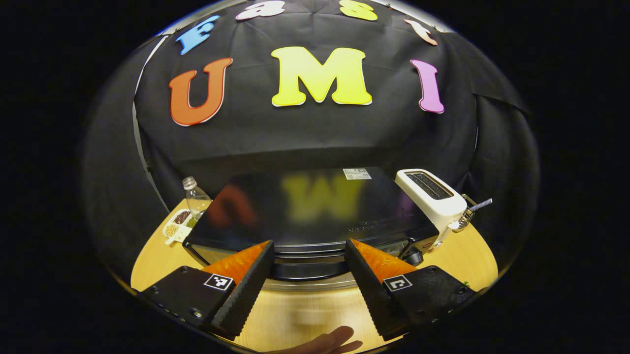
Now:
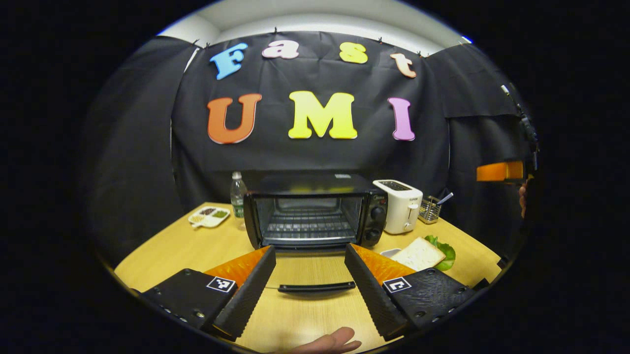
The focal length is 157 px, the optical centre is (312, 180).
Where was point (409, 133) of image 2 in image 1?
[438, 104]
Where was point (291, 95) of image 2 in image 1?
[274, 52]
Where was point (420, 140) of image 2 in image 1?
[447, 116]
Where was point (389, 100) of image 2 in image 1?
[411, 62]
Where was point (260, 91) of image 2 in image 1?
[231, 55]
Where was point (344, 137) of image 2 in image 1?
[354, 103]
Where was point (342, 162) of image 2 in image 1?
[352, 137]
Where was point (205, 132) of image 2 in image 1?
[169, 117]
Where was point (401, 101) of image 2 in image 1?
[427, 66]
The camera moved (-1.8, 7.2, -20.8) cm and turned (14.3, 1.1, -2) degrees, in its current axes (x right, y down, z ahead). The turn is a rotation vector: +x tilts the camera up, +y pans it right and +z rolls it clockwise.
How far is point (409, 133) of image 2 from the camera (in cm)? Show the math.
In image 1: (438, 104)
Lens distortion: too large to triangulate
Estimated depth ≈ 70.7 cm
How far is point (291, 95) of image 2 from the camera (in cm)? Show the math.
In image 1: (274, 52)
Lens distortion: too large to triangulate
Estimated depth ≈ 68.0 cm
